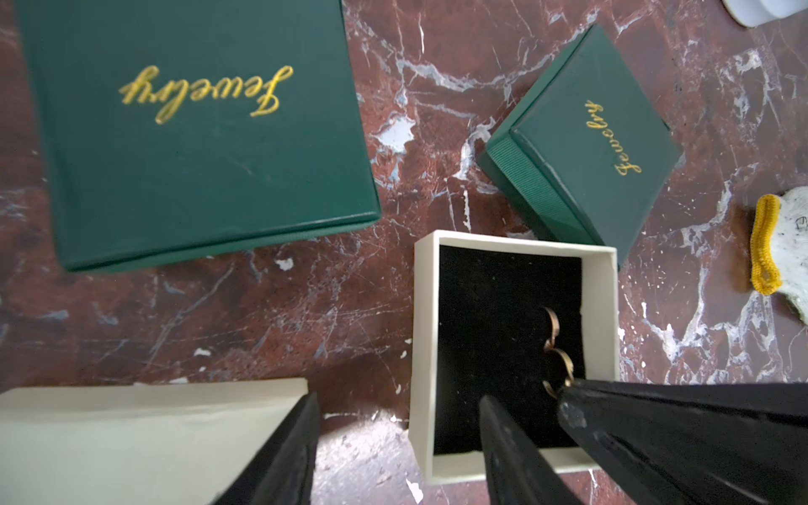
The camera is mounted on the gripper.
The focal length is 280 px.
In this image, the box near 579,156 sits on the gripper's right.
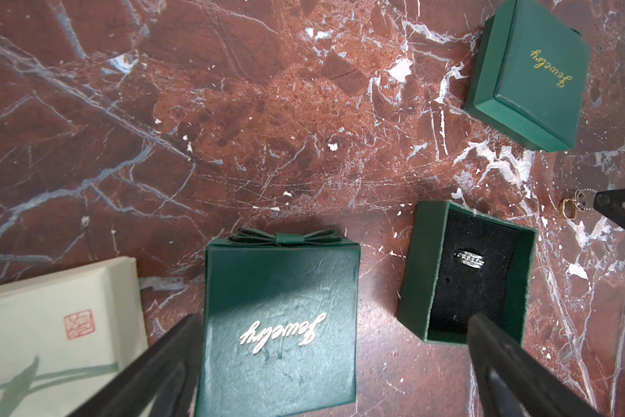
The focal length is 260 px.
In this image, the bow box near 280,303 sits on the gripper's left.
